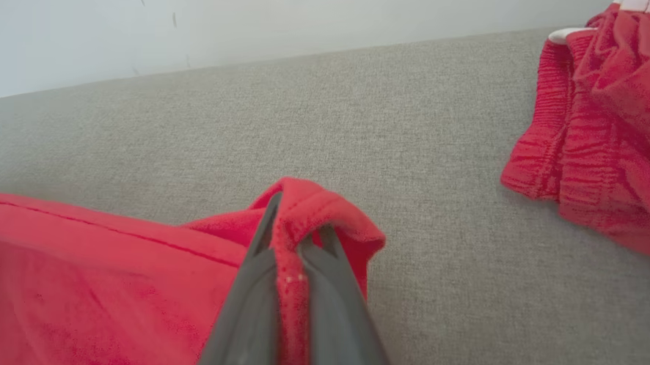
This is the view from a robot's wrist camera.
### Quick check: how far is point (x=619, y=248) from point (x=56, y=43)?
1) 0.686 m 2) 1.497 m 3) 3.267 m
1

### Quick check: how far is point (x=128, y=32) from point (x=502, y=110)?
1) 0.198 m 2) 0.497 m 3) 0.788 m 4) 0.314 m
2

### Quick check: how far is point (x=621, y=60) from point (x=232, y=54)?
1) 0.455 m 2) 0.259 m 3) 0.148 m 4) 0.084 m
1

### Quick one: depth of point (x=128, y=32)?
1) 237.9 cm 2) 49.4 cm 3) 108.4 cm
2

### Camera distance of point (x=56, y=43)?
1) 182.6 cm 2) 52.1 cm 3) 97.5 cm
2

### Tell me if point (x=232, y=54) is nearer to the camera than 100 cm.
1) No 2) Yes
2

